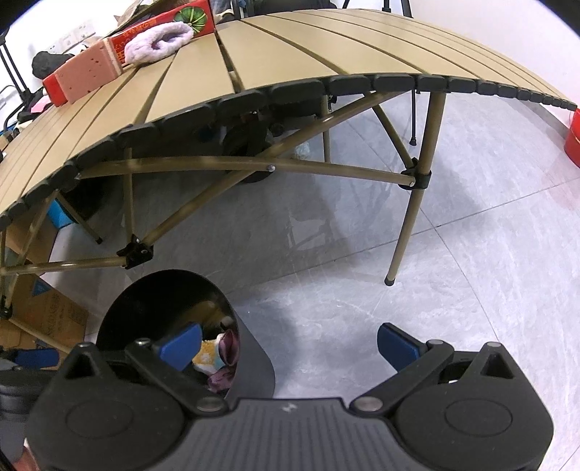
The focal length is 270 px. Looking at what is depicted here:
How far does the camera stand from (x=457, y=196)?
0.702 metres

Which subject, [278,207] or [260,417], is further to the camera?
[278,207]

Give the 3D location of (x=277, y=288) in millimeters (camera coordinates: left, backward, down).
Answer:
(30, -617, 61)

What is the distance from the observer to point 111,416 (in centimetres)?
4.3

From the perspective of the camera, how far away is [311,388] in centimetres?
49.0

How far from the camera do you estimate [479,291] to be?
21.33 inches

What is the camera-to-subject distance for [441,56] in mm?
157

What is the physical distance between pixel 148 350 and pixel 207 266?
0.614 meters

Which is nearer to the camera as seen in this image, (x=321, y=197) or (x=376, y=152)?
(x=321, y=197)

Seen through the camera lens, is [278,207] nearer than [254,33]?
No

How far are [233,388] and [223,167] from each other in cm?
22.2

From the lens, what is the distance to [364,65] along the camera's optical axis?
133 mm

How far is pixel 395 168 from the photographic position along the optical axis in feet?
2.587

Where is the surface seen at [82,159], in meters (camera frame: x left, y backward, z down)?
(0.125, -0.117, -0.061)

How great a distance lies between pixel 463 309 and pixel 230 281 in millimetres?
564

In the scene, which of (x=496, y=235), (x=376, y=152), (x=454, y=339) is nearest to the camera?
(x=454, y=339)

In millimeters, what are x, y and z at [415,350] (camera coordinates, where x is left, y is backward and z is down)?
(-47, -91, 34)

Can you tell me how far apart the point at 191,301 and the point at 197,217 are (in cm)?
42.2

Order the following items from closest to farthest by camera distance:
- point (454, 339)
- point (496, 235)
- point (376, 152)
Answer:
1. point (454, 339)
2. point (496, 235)
3. point (376, 152)

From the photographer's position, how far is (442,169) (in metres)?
0.772

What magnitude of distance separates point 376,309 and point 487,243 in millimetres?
396

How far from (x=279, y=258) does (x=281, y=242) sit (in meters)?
0.048

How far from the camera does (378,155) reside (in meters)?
0.830
